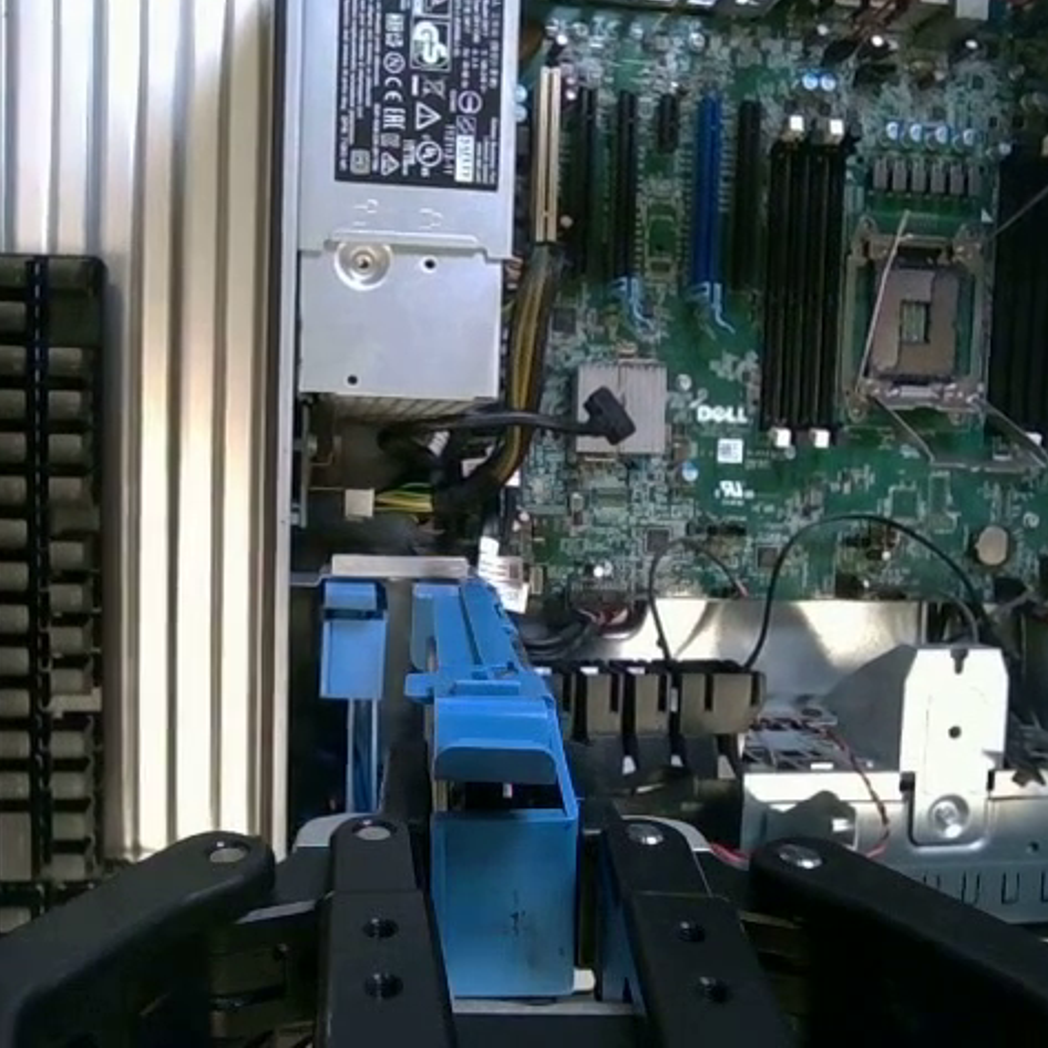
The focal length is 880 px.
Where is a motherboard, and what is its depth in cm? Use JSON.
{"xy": [816, 317], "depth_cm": 43.8}
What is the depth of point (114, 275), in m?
0.422
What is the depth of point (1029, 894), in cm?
38.4
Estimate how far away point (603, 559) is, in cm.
43.7
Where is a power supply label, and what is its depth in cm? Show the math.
Pixel: (417, 45)
Endpoints: (337, 84), (501, 87)
Apparent size = sqrt((501 - 337)^2 + (87 - 84)^2) = 164 px
Real size ≈ 5.0 cm
Distance = focal length * real size / apparent size = 880 * 5.0 / 164 = 26.8 cm
